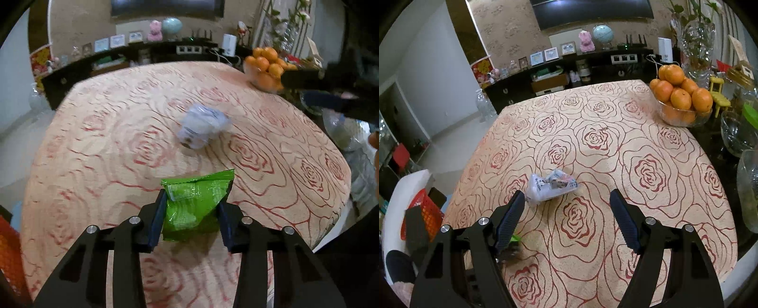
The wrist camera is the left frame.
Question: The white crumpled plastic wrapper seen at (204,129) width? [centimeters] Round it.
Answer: 6 cm

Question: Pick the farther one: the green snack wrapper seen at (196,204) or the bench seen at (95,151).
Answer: the bench

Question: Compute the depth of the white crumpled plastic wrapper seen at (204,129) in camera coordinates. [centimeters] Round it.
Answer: 17 cm

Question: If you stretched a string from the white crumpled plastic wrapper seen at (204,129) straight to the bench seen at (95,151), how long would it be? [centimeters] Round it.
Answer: 16 cm

